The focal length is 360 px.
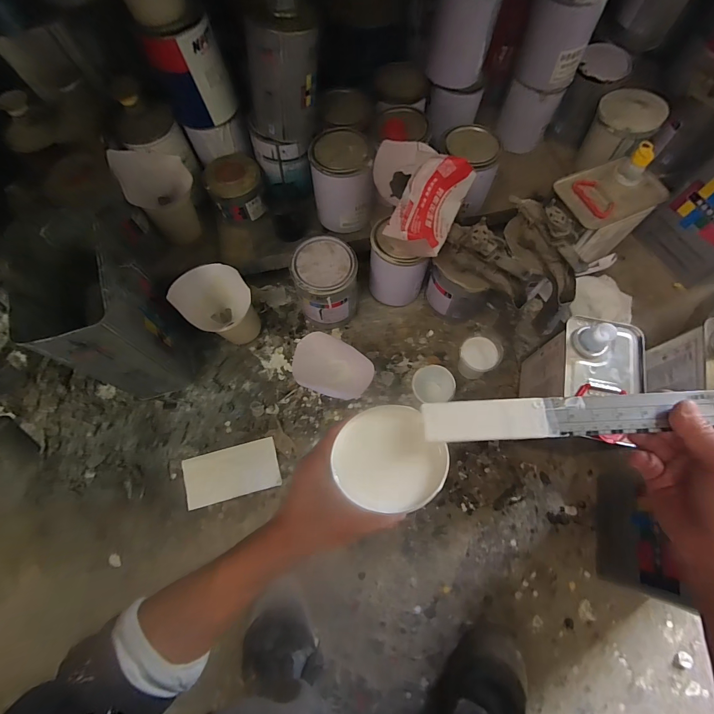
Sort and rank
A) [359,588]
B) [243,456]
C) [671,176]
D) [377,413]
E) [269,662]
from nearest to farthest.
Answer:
[377,413], [269,662], [359,588], [243,456], [671,176]

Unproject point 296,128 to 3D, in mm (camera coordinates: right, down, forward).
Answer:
(-96, -364, 588)

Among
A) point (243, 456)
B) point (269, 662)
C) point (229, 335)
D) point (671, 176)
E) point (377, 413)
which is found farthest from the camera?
point (671, 176)

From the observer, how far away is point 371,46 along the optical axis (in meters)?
0.657

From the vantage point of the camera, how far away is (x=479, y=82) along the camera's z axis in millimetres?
662

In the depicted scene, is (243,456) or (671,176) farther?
(671,176)

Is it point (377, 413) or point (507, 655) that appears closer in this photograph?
point (377, 413)

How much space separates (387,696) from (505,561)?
258 millimetres

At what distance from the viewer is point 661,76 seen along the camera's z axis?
796 millimetres

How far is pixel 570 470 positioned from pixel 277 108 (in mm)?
748

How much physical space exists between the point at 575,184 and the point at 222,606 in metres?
0.753

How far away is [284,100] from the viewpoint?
1.795 ft

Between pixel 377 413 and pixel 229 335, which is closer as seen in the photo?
pixel 377 413

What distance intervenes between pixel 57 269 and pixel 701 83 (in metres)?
1.096

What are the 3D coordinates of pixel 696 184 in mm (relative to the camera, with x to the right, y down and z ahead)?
(598, -300, 619)

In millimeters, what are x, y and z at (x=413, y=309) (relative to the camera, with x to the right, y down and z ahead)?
(111, -90, 694)

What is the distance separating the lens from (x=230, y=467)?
588mm

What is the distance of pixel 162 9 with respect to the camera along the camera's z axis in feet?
1.557

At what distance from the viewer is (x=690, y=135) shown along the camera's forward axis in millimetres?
664

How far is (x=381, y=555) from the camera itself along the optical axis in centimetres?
55.0

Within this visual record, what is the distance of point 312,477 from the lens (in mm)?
309

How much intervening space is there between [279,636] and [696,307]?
944 mm

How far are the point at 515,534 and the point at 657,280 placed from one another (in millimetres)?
584
